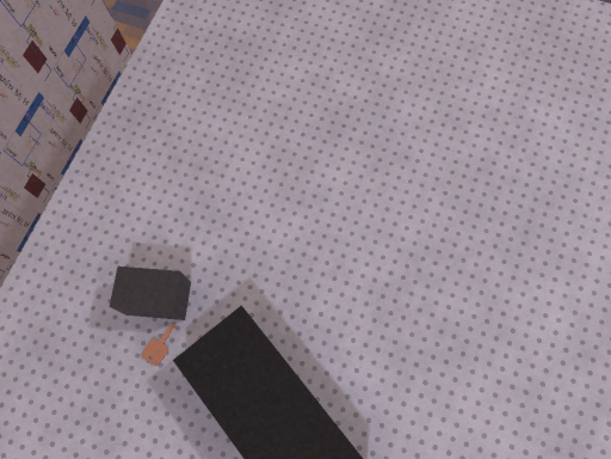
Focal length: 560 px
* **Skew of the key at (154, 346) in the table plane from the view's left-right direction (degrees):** 57
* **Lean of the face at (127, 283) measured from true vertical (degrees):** 90
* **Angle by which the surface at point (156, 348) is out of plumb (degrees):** 89
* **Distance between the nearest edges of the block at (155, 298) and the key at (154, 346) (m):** 0.004
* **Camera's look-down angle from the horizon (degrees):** 71
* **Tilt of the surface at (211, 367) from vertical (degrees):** 90
